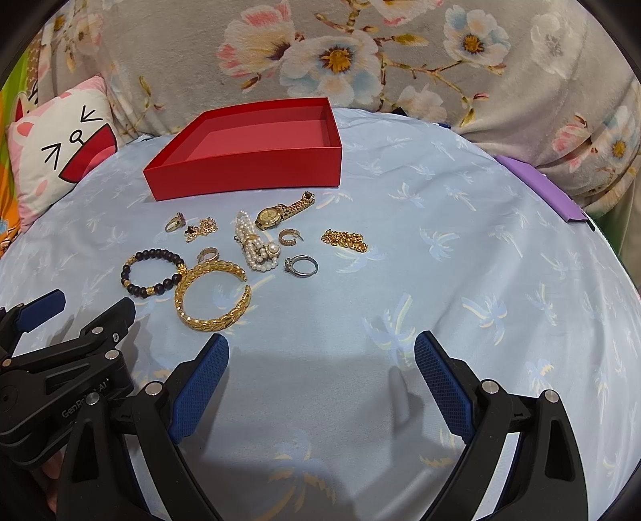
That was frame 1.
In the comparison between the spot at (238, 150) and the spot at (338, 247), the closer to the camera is the spot at (338, 247).
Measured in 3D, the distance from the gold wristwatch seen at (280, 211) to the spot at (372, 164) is 7.1 inches.
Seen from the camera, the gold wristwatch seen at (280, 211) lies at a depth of 8.8 inches.
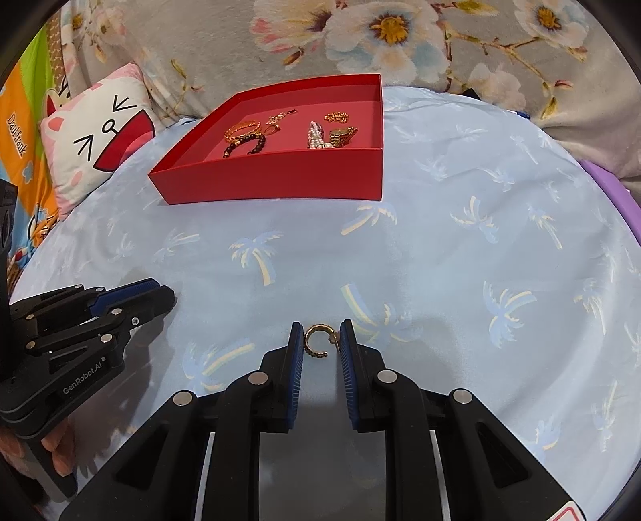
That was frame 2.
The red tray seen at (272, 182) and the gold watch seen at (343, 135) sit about 4.0 inches from each other.
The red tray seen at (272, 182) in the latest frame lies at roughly 7.8 inches from the camera.
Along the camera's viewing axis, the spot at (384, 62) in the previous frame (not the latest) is 15.0 inches out.
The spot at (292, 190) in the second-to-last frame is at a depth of 10.6 inches.
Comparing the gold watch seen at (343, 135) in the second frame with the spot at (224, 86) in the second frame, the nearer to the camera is the gold watch seen at (343, 135) in the second frame.
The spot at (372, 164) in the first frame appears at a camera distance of 13.0 inches.
